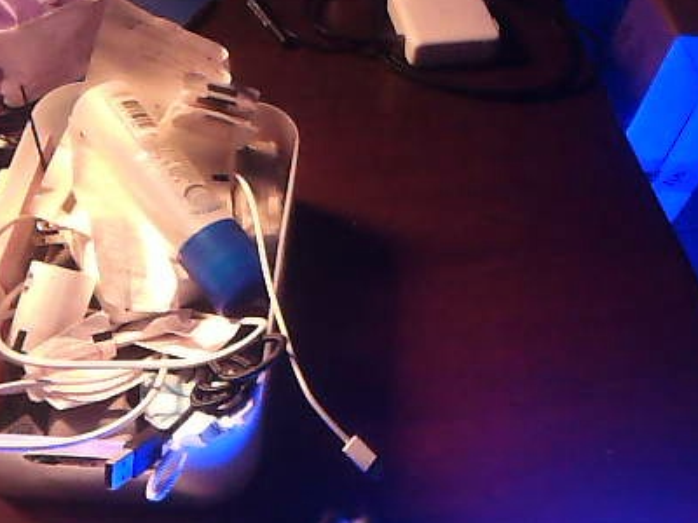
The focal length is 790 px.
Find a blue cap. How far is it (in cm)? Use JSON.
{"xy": [220, 258], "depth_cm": 42.7}
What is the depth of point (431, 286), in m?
0.529
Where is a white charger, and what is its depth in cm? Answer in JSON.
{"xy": [444, 23], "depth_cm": 65.5}
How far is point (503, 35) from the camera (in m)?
0.700
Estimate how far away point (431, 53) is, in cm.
64.6
